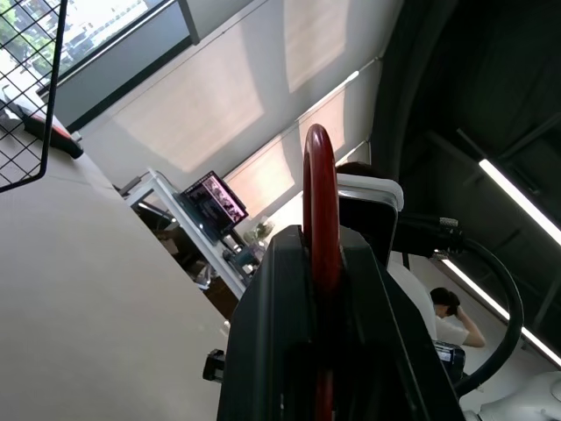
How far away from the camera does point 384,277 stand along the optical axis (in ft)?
0.22

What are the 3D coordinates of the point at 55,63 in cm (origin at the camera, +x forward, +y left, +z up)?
(23.9, 15.6, 10.2)

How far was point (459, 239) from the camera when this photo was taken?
179mm

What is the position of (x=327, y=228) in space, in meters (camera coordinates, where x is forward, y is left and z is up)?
(0.068, -0.009, -0.004)

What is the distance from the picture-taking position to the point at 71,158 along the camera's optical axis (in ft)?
1.97

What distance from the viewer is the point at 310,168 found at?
71 mm

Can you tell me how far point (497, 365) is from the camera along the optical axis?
166 mm

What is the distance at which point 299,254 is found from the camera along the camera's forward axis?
7.1 centimetres

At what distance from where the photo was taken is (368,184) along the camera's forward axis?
15.9 centimetres

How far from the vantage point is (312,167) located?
0.07 meters

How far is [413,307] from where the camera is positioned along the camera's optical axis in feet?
0.21

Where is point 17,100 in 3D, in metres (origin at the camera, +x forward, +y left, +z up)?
(0.491, 0.378, 0.157)
